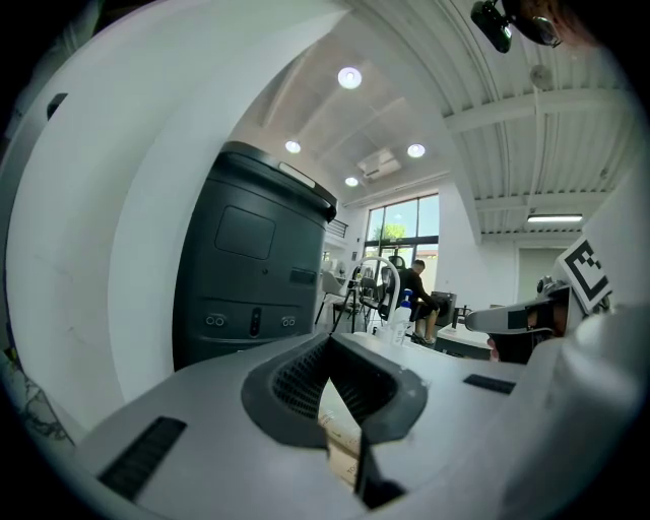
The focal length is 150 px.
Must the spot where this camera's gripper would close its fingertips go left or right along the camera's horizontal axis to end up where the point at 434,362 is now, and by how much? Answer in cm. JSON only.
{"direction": "right", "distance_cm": 36.8}

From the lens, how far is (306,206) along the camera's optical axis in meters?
0.532

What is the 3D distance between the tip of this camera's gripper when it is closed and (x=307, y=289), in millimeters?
456

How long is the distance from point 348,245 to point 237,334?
6822 millimetres

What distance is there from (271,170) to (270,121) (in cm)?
581.2

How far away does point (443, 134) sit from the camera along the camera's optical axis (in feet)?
3.648

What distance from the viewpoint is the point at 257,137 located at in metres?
4.061

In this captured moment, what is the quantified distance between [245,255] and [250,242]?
0.039 meters

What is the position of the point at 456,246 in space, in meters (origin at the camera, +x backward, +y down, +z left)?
(-3.702, -0.357, -3.776)

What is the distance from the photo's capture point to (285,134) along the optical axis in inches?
175.96

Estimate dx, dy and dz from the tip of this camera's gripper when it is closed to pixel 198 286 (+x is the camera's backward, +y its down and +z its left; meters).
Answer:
(-0.209, 0.019, 0.335)

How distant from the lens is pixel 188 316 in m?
0.300

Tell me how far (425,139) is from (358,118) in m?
1.980

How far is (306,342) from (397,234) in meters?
6.310

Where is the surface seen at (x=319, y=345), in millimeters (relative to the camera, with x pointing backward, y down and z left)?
(-93, 58, 5)

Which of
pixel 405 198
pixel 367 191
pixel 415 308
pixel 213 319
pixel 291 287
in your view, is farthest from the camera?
pixel 367 191

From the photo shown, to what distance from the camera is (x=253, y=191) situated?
400 mm

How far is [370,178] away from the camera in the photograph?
18.391 feet

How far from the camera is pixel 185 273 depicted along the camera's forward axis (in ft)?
0.993

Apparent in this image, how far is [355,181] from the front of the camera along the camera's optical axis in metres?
5.842

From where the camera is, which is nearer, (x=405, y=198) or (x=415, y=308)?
(x=415, y=308)

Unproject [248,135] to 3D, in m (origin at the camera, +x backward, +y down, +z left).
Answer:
(-3.885, -4.032, 2.587)

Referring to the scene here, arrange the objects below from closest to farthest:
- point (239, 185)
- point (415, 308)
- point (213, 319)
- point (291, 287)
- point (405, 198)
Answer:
point (213, 319)
point (239, 185)
point (291, 287)
point (415, 308)
point (405, 198)

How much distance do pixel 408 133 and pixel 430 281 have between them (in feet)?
14.783

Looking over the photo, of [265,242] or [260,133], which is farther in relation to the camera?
[260,133]

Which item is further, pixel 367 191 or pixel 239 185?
pixel 367 191

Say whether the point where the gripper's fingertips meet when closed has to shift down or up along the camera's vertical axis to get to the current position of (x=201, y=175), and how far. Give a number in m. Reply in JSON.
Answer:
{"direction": "up", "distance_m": 0.226}
